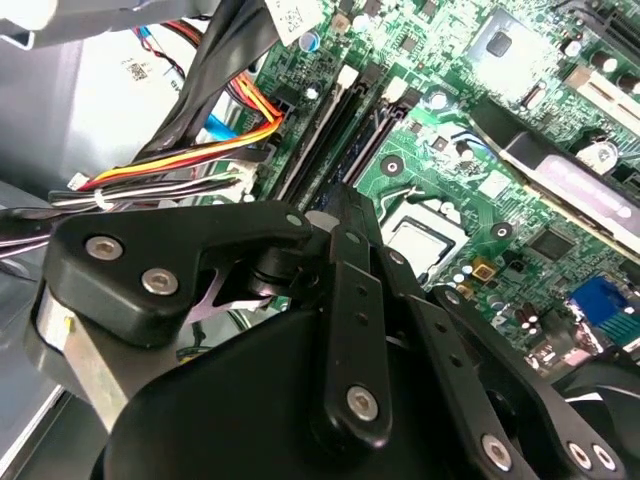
How far apart are the surface at (555, 213) and the surface at (594, 271) in real space, point to point? A rough figure will do. Spell it out. Answer: Five centimetres
What is the distance between the camera and the surface at (624, 314)? A rough figure will do. Spell it out. Answer: Twenty-one centimetres
Of the two, the surface at (555, 213) and the surface at (122, 249), which is closest to the camera? Answer: The surface at (122, 249)
Does the camera see the surface at (65, 142) at a greater distance than the surface at (138, 61)? (Y/N) Answer: Y
Say the depth of the surface at (426, 138). A rough figure will do. Spell it out. Answer: Twenty centimetres
Any idea how far the surface at (122, 249) is from the surface at (65, 142)? A rough figure will do. Spell it out. Answer: Twenty centimetres
Depth reading at the surface at (594, 271)? A rough figure will do. Spell it out. Answer: Twenty-three centimetres
What is the true 3D distance from the surface at (624, 314) to the surface at (138, 61)? A rough figure will do. Spell it out. Answer: Twenty-seven centimetres
